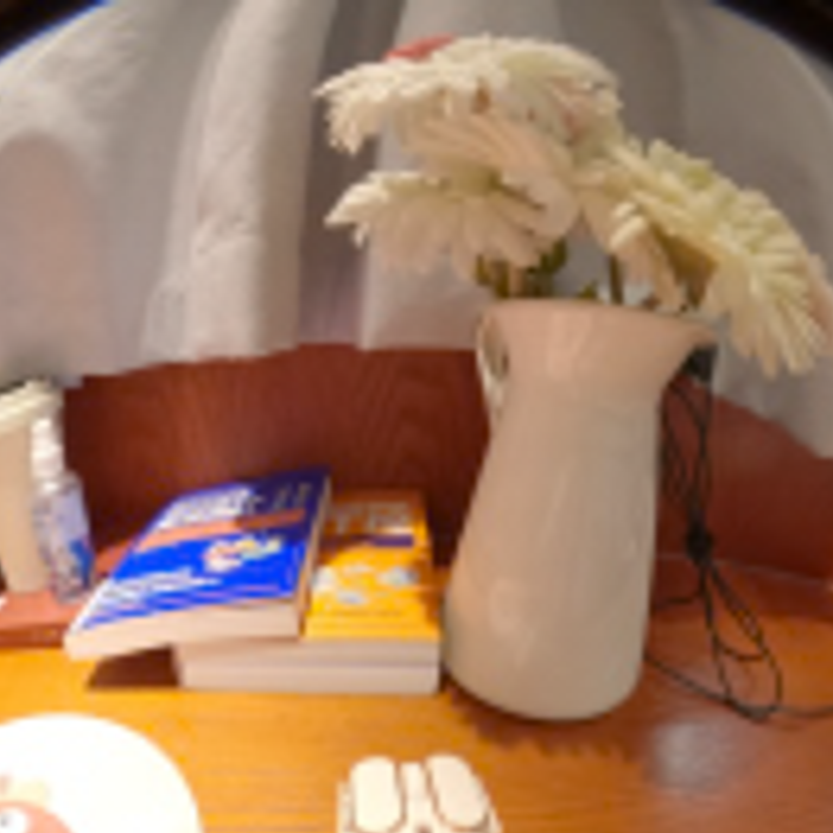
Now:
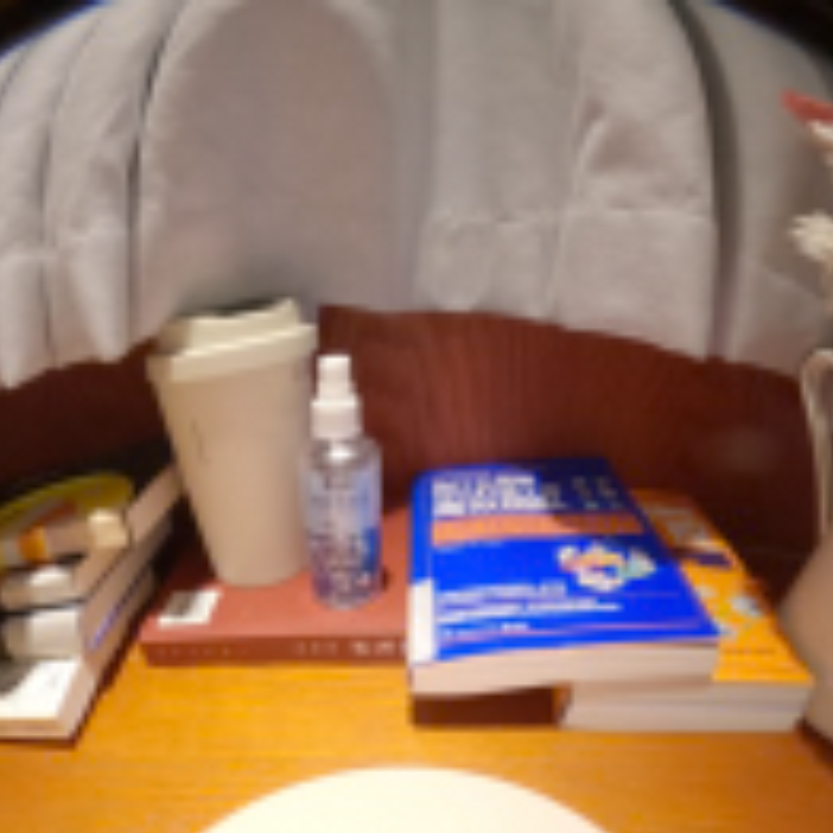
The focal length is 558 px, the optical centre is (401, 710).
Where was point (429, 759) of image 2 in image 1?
[77, 710]
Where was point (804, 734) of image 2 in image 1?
[455, 696]
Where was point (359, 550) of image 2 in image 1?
[67, 558]
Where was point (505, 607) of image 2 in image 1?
[139, 590]
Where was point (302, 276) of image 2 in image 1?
[53, 358]
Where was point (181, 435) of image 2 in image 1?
out of view
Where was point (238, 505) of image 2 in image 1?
[7, 532]
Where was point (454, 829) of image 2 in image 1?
[72, 756]
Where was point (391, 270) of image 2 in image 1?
[113, 341]
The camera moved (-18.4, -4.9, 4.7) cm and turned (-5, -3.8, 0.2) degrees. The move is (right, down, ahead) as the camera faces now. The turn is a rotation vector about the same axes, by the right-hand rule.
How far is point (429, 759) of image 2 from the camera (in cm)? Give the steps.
Same point in image 1: (77, 710)
Lens distortion: too large to triangulate
Depth ≈ 26.2 cm
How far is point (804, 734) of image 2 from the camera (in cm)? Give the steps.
Same point in image 1: (455, 696)
Lens distortion: too large to triangulate
Depth ≈ 26.4 cm
